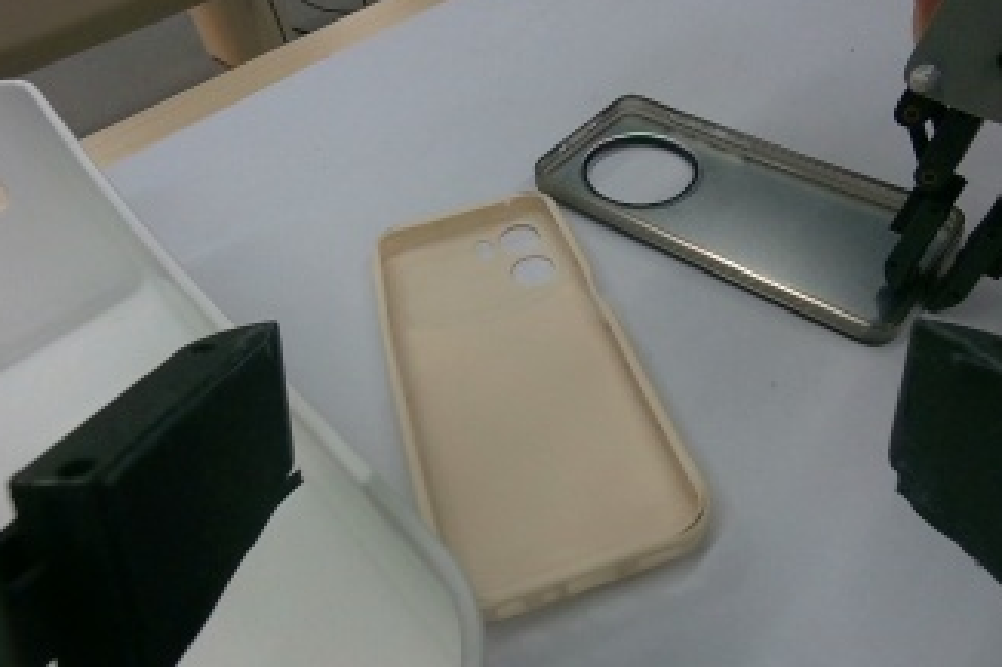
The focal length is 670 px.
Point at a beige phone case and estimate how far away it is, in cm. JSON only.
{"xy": [554, 471], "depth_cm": 21.0}
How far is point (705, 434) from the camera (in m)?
0.215
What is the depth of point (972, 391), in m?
0.075
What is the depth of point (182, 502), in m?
0.070
